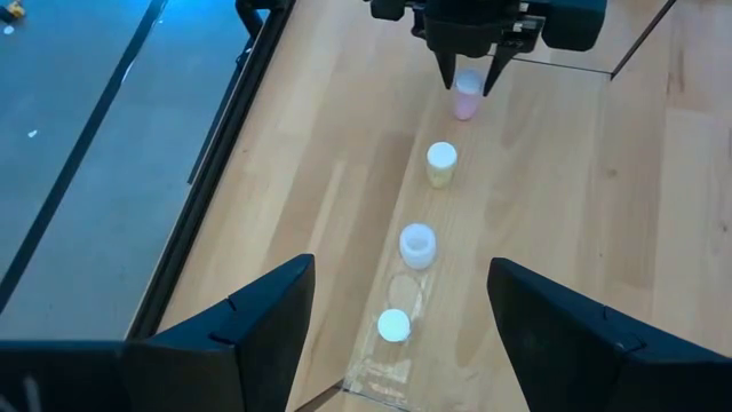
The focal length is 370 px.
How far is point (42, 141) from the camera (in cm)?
161.0
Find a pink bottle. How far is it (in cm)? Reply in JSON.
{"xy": [469, 80], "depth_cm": 37.1}
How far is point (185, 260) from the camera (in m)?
0.462
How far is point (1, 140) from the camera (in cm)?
163.9
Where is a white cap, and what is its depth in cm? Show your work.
Position in the image: (392, 325)
Endpoints: (378, 325), (410, 325)
Span in pixels = 410 - 378 = 32 px
Real span ~ 2.7 cm
Distance from the camera = focal length * real span / span in pixels = 370 * 2.7 / 32 = 31.2 cm
